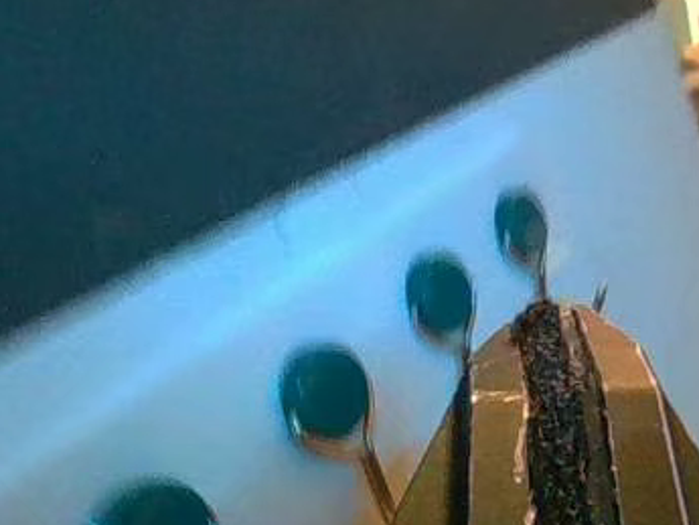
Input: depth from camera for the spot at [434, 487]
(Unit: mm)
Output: 78 millimeters.
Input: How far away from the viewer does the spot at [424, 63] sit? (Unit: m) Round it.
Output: 0.18 meters.
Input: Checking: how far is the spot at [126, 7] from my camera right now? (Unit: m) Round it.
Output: 0.13 meters.
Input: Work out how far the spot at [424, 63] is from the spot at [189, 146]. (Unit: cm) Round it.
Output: 7 centimeters.
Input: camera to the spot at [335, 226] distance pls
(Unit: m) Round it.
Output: 0.15 meters.
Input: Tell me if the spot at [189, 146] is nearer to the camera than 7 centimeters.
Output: No.
